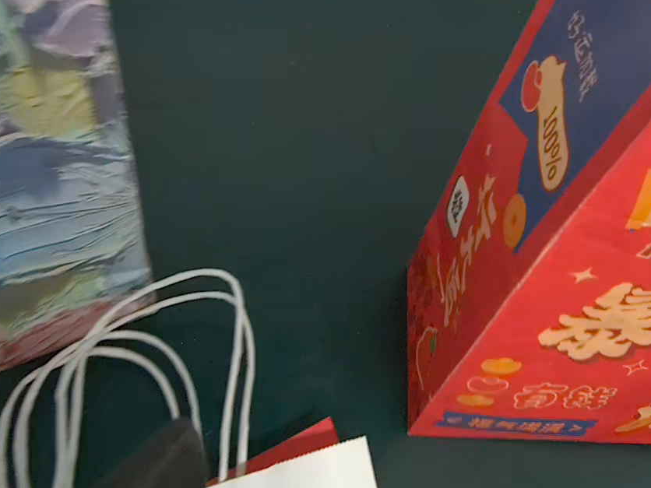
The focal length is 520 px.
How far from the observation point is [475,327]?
0.237 metres

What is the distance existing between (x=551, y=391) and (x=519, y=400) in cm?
1.9

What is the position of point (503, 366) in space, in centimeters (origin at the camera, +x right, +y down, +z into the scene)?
(8.8, 5.6, 25.5)

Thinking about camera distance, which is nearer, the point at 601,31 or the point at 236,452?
the point at 601,31

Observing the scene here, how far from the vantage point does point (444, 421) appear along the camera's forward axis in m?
0.312

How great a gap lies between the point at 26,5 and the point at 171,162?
0.760 ft

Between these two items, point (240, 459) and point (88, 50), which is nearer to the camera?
point (88, 50)

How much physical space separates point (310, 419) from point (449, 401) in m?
0.083

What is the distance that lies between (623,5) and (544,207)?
0.235 feet

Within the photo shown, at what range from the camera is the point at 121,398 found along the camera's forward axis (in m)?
0.321

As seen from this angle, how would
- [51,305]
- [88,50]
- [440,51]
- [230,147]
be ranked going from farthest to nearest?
[440,51], [230,147], [51,305], [88,50]

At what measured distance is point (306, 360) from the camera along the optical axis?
343 mm

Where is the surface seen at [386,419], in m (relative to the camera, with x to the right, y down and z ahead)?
(0.040, 0.097, 0.334)

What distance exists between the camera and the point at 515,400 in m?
0.286

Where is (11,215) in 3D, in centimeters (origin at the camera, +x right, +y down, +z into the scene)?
(-11.4, -1.3, 23.3)

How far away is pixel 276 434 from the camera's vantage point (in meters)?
0.322

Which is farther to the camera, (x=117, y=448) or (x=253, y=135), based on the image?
(x=253, y=135)

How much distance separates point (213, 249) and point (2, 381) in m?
0.115

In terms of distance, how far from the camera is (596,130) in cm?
15.2

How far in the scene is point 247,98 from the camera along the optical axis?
438mm

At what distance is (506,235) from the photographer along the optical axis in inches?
8.40

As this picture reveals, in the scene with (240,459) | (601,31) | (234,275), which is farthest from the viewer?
(234,275)

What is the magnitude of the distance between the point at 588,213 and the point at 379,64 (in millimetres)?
365
